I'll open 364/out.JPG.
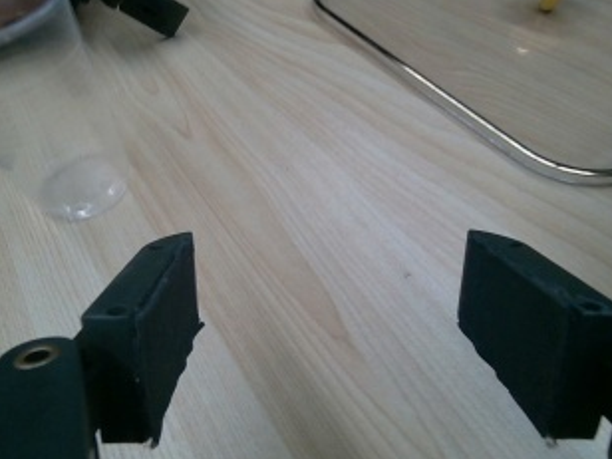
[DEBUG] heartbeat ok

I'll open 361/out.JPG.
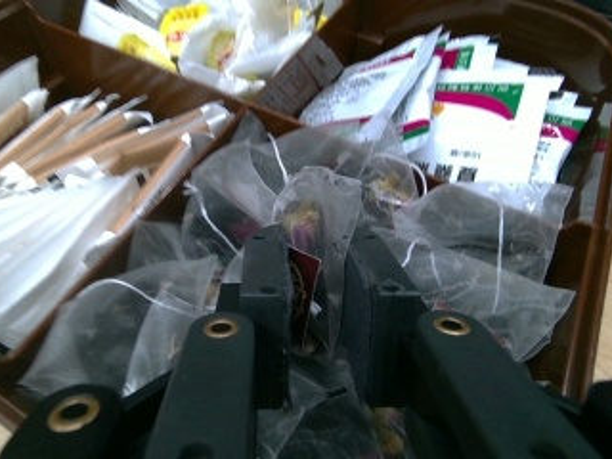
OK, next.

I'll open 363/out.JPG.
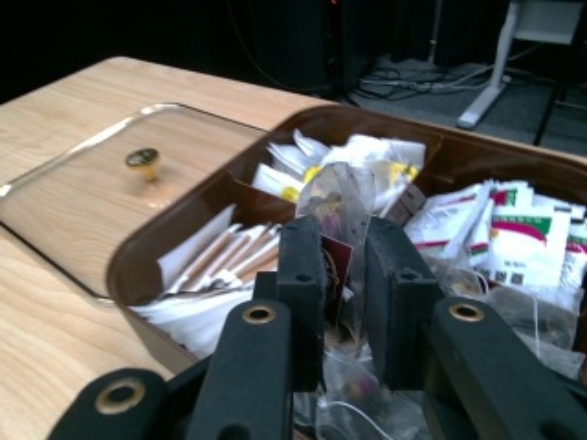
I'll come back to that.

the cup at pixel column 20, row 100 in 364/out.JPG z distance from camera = 5.8 inches
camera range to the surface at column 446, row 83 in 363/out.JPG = 77.6 inches
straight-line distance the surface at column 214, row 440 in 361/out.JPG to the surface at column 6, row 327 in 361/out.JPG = 3.9 inches
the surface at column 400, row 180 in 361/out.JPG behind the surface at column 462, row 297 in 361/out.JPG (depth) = 0.9 inches
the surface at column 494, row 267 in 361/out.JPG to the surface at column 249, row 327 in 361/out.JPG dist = 3.6 inches
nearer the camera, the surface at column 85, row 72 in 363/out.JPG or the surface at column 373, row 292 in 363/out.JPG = The surface at column 373, row 292 in 363/out.JPG
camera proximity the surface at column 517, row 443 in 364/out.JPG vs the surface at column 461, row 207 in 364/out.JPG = The surface at column 517, row 443 in 364/out.JPG
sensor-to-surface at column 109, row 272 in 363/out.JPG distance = 9.4 inches
